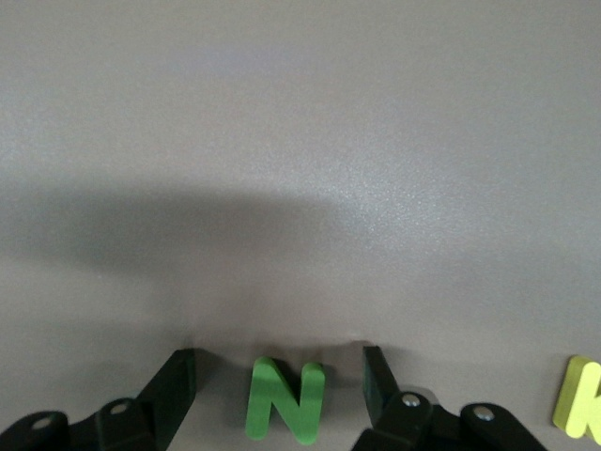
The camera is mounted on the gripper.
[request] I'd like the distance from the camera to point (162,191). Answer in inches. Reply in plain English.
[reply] Along the camera's viewing axis, point (162,191) is 5.7 inches out.
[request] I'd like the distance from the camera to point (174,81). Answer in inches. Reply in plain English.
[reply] Along the camera's viewing axis, point (174,81) is 5.7 inches out.
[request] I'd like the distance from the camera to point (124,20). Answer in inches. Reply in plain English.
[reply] Along the camera's viewing axis, point (124,20) is 5.6 inches out.
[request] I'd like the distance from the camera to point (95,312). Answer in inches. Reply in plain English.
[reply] Along the camera's viewing axis, point (95,312) is 5.7 inches out.
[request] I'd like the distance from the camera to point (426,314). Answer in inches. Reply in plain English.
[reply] Along the camera's viewing axis, point (426,314) is 6.1 inches out.
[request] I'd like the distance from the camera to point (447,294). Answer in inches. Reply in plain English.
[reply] Along the camera's viewing axis, point (447,294) is 6.1 inches out.
